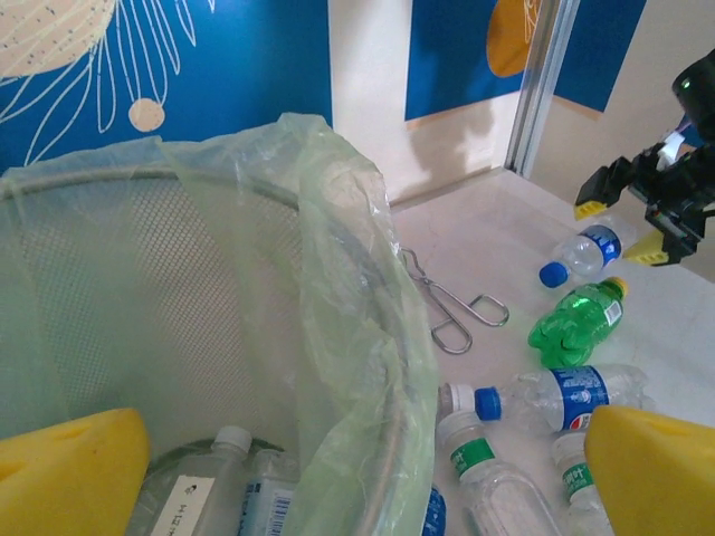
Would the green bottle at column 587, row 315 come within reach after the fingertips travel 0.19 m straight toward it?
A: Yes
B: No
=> B
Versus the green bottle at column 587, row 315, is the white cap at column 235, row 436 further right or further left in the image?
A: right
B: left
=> B
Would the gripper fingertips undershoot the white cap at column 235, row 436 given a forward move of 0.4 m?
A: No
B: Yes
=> A
